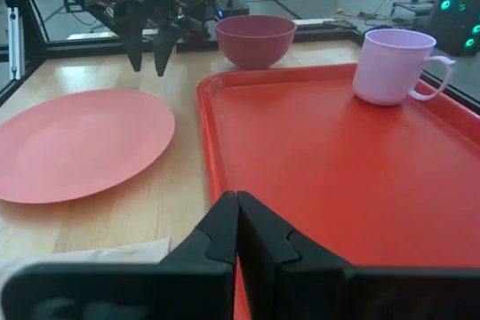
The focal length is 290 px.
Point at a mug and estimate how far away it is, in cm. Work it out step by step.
Location: (396, 49)
Endpoints: (395, 103), (415, 31)
Apparent span = sqrt((415 - 395)^2 + (103 - 31)^2) = 75 px
Real span ≈ 10.5 cm
Depth = focal length * real span / apparent span = 290 * 10.5 / 75 = 40.6 cm
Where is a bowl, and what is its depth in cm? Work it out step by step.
Location: (258, 45)
Endpoints: (218, 42), (291, 42)
Apparent span = 291 - 218 = 73 px
Real span ≈ 13.5 cm
Depth = focal length * real span / apparent span = 290 * 13.5 / 73 = 53.6 cm
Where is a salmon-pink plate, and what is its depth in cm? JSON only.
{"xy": [82, 141], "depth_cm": 39.5}
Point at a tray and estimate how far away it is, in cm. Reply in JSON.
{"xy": [372, 173], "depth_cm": 32.5}
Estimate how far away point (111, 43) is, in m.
0.67
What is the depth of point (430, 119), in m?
0.40
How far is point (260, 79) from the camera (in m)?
0.51
